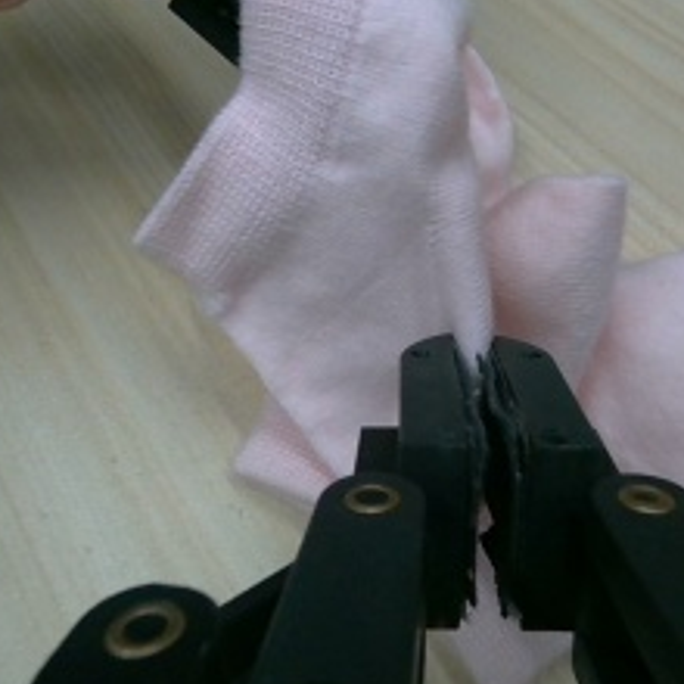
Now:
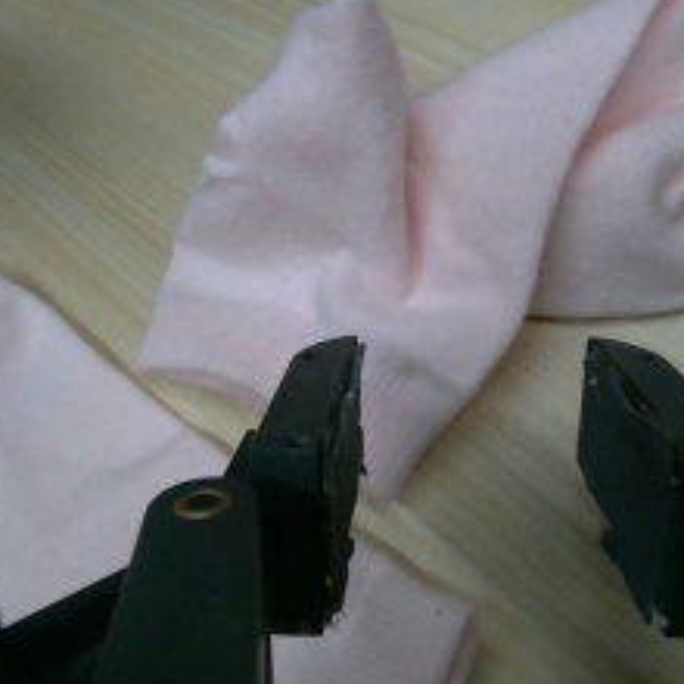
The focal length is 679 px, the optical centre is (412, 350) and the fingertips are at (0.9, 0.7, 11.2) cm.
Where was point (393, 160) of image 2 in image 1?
[587, 345]
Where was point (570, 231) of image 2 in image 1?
out of view
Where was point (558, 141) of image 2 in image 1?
out of view
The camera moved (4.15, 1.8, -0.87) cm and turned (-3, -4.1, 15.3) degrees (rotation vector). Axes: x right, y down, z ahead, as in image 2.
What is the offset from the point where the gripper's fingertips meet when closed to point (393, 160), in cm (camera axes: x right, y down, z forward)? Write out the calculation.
Same point in image 1: (587, 345)
Lens distortion: small
Corrected for the turn = (587, 345) rotated by (3, 4.1, -15.3) degrees = (627, 256)
Disparity in x = 627 - 393 = 234 px
Pixels from centre = 627 - 412 = 215 px
Depth = (focal length * move right - pixels from centre * move ahead) / disparity = (679 * 4.15 - 215 * (-0.87)) / 234 = (2817.85 - (-187.05)) / 234 = 3004.9 / 234 = 12.8 cm
Right of the camera = (x - centre x) * depth / focal length = (393 - 412) * 12.8 / 679 = -0.4 cm
Down from the camera = (y - centre y) * depth / focal length = (160 - 350) * 12.8 / 679 = -3.6 cm
Offset = (right, down, depth) - fingertips = (-0.4, -3.6, 12.8) - (0.9, 0.7, 11.2) = (-1.3, -4.3, 1.6) cm
Between the fingers? no
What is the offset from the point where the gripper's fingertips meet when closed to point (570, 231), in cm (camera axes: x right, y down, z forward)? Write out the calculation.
Same point in image 1: out of view, so can't triangulate
Depth by eye ~ 12.4 cm
Right of the camera = (x - centre x) * depth / focal length = (570 - 412) * 12.4 / 679 = 2.9 cm
Down from the camera = (y - centre y) * depth / focal length = (231 - 350) * 12.4 / 679 = -2.2 cm
Offset = (right, down, depth) - fingertips = (2.9, -2.2, 12.4) - (0.9, 0.7, 11.2) = (2.0, -2.9, 1.2) cm
Between the fingers? no
